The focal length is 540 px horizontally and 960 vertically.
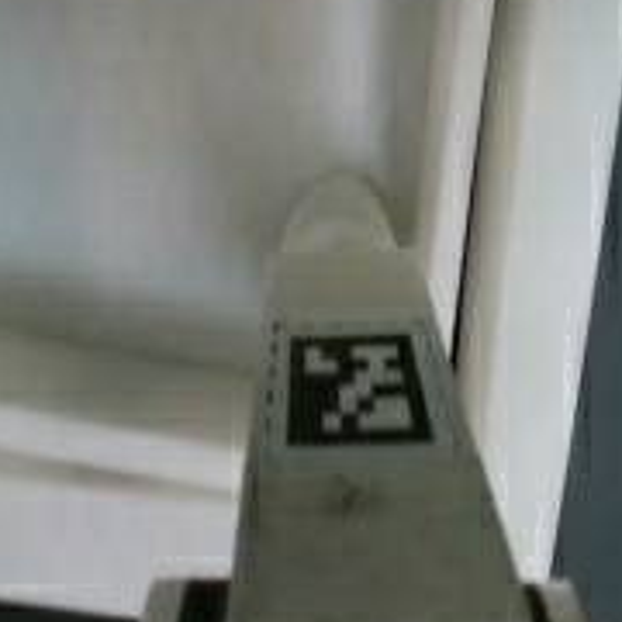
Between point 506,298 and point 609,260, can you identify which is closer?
point 506,298

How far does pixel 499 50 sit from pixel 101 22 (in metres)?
0.095

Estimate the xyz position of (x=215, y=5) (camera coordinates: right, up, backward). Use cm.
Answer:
(-2.3, 4.3, -13.7)

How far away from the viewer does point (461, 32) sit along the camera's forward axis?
0.123 metres

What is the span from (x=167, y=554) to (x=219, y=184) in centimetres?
5.5

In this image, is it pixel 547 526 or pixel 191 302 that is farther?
pixel 191 302

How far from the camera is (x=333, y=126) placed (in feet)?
0.462

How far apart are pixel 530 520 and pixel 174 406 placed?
0.295ft

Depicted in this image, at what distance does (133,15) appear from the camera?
138 millimetres

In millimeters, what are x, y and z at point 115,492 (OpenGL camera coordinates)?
(-49, -25, -137)

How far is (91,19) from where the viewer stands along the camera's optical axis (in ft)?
0.453

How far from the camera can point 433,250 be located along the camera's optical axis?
130 millimetres

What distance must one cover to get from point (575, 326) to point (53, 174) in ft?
0.428

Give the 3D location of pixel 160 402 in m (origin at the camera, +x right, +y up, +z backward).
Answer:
(-0.039, -0.013, -0.143)

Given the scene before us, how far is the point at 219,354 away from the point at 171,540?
0.103 ft

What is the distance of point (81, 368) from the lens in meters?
0.148

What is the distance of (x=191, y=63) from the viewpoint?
13.9 centimetres

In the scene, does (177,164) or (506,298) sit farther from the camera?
(177,164)

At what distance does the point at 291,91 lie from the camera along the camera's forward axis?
0.140m

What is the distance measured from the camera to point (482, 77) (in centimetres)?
11.9

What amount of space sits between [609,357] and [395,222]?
0.066 meters
